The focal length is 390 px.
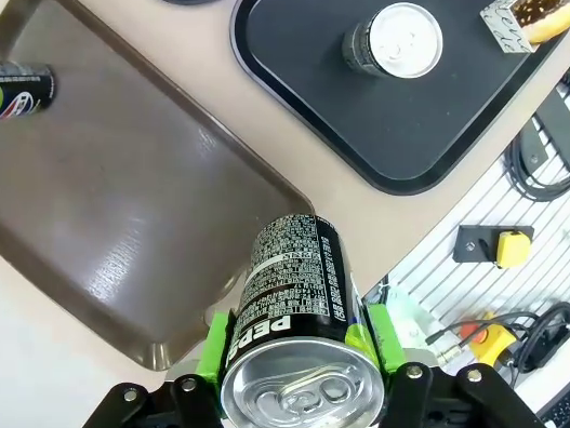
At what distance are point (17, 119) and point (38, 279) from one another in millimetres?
184

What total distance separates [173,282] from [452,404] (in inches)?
14.25

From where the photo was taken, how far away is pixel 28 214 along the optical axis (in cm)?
37.9

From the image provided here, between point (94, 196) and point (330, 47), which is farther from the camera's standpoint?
point (94, 196)

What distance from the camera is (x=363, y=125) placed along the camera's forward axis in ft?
1.204

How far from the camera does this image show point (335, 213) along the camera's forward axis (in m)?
0.398

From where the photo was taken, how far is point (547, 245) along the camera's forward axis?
610 millimetres

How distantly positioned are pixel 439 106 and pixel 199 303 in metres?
0.333

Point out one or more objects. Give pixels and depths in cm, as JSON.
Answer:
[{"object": "can", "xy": [291, 303], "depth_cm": 12.7}]

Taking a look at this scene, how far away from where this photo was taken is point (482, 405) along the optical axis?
0.092 meters

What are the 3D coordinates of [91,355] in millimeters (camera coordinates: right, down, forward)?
(-258, 188, 456)

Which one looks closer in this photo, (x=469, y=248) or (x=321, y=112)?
(x=321, y=112)

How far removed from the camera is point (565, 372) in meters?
0.657

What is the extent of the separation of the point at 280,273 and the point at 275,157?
0.240 meters

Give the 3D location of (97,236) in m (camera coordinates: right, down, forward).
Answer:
(-0.203, 0.024, 0.393)

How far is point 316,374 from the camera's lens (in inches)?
4.36

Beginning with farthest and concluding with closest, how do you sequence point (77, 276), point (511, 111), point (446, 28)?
point (77, 276)
point (511, 111)
point (446, 28)

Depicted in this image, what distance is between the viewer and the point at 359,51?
266 mm
